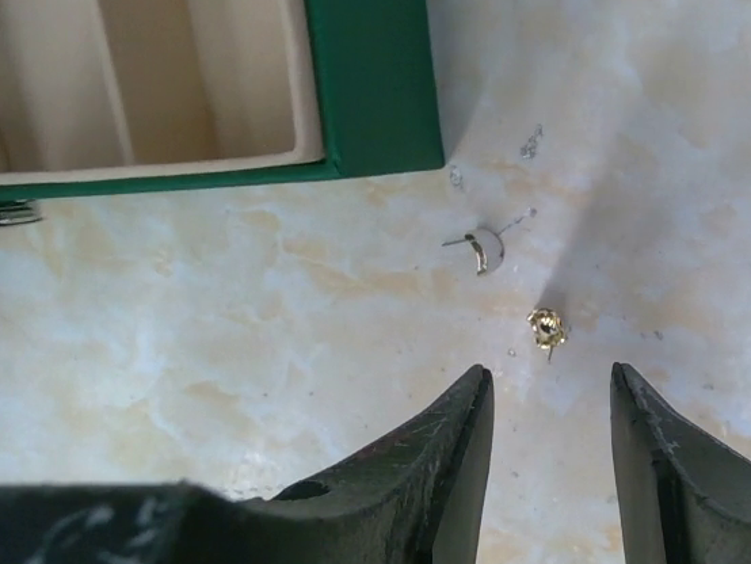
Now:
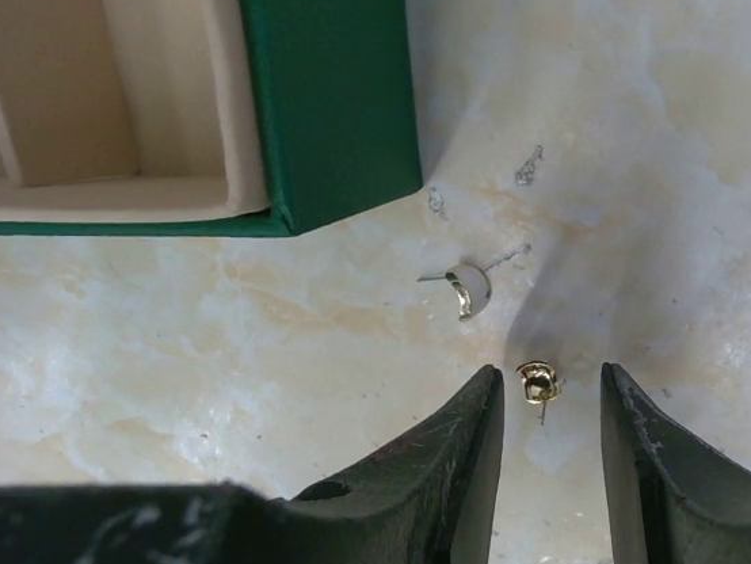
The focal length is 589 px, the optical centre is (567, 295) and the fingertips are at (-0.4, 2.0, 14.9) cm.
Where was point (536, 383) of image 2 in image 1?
[544, 329]
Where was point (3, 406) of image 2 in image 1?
[102, 375]
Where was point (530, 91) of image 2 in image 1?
[530, 80]
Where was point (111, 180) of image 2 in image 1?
[197, 161]
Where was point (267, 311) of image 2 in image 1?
[318, 280]
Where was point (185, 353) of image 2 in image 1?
[250, 321]
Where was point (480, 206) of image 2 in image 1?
[493, 179]
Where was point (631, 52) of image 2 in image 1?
[611, 42]
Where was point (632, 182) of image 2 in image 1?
[618, 151]
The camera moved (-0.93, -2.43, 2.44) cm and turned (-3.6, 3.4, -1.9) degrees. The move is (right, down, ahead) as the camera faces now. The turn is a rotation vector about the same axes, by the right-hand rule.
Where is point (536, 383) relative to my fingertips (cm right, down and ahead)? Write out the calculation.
Match in image 1: (544, 329)
Lens distortion: small
Corrected for the turn = (544, 329) rotated by (3.6, -3.4, 1.9) degrees = (508, 291)
Disparity in y = 291 - 383 = -92 px
Pixels from centre = 291 - 295 = -4 px
Depth = (focal length * move down - pixels from centre * move ahead) / disparity = (589 * (-2.43) - (-4) * 2.44) / (-92) = (-1431.27 - (-9.76)) / (-92) = -1421.51 / (-92) = 15.5 cm
Right of the camera = (x - centre x) * depth / focal length = (536 - 567) * 15.5 / 589 = -0.8 cm
Down from the camera = (y - centre y) * depth / focal length = (383 - 295) * 15.5 / 589 = 2.3 cm
From the fingertips = (right, down, depth) - fingertips = (-0.8, 2.3, 15.5) - (-0.4, 2.0, 14.9) = (-0.4, 0.3, 0.6) cm
Would the fingertips close on that exact spot? yes
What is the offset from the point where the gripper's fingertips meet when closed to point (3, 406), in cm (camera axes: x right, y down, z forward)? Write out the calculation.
Match in image 1: (102, 375)
Lens distortion: small
Corrected for the turn = (102, 375) rotated by (3.6, -3.4, 1.9) degrees = (44, 324)
Disparity in y = 324 - 406 = -82 px
Pixels from centre = 324 - 295 = 29 px
Depth = (focal length * move down - pixels from centre * move ahead) / disparity = (589 * (-2.43) - 29 * 2.44) / (-82) = (-1431.27 - 70.76) / (-82) = -1502.03 / (-82) = 18.3 cm
Right of the camera ≈ -17.8 cm
Down from the camera ≈ 3.5 cm
From the fingertips = (right, down, depth) - fingertips = (-17.8, 3.5, 18.3) - (-0.4, 2.0, 14.9) = (-17.4, 1.5, 3.4) cm
Would the fingertips close on that exact spot? no
